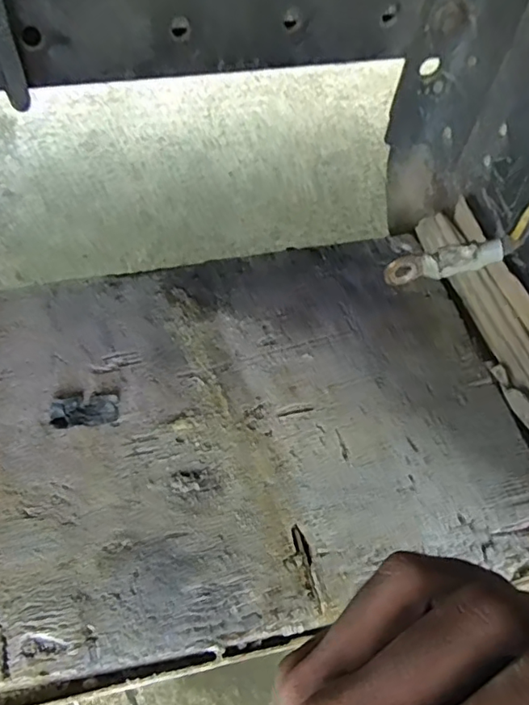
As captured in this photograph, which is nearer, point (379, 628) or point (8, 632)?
point (379, 628)

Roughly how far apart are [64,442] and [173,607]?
0.362 ft

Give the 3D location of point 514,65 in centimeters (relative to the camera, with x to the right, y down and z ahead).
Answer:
(14.6, -16.2, 37.2)

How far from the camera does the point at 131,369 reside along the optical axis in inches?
12.79

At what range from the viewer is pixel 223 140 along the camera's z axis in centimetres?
128.8

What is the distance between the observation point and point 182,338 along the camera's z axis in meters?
0.34

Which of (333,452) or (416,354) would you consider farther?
(416,354)

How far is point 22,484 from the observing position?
0.873 feet

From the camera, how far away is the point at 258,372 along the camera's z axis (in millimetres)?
333

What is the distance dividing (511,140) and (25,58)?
0.29m

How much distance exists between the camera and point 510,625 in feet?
0.41

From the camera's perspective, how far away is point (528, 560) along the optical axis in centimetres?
27.6

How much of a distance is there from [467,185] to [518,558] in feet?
0.85

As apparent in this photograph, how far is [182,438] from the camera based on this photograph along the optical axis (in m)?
0.30

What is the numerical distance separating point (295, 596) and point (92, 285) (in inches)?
9.46

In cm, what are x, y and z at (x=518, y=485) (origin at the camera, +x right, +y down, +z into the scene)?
(14.2, 7.8, 30.4)

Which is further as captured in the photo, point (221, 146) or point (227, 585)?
point (221, 146)

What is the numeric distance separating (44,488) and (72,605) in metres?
0.07

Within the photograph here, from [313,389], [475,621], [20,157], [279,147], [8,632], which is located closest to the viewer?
[475,621]

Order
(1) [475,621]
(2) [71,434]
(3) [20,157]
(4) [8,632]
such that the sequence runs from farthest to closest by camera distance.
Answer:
(3) [20,157], (2) [71,434], (4) [8,632], (1) [475,621]

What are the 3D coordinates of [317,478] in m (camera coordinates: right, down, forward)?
(0.029, 0.071, 0.289)

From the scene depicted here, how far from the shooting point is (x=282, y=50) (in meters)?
0.38

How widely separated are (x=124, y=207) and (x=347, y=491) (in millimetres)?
940
